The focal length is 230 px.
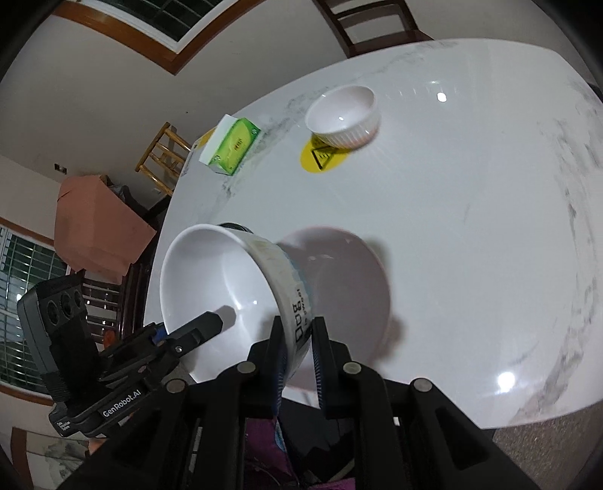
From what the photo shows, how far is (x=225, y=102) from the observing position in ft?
3.523

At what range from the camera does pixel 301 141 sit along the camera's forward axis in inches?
15.49

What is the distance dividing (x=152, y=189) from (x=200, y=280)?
2393 mm

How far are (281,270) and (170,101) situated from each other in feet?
5.039

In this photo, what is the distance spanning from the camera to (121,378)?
0.103m

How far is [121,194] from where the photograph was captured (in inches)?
70.34

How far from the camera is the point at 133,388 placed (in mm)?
91

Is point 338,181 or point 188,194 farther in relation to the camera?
point 188,194

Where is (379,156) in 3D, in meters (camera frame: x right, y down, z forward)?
(0.116, -0.148, 0.291)

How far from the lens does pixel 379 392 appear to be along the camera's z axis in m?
0.063

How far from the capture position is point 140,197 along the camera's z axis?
2078 mm

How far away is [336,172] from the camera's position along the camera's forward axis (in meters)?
0.326

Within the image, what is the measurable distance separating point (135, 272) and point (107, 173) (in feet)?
3.501

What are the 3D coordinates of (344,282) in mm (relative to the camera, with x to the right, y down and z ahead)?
(56, 25, 274)

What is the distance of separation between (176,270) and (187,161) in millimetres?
769

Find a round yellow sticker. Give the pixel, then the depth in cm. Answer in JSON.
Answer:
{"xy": [320, 160], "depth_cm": 35.1}

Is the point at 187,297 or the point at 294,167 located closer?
the point at 187,297

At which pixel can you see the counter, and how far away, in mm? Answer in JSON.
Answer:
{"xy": [471, 226], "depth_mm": 200}

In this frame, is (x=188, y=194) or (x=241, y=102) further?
(x=241, y=102)
